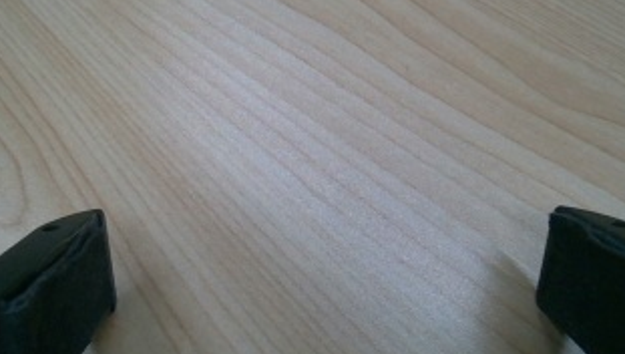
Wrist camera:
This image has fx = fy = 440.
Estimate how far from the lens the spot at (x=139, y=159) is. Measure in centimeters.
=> Around 10.9 centimeters.
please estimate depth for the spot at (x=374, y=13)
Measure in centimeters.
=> Around 13.9 centimeters.
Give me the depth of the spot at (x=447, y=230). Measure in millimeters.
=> Around 105 millimeters.
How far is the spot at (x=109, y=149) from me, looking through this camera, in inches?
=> Around 4.3 inches.
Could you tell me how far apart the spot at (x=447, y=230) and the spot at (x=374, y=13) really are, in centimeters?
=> Around 7.3 centimeters.
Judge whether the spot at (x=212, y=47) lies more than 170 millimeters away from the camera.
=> No.
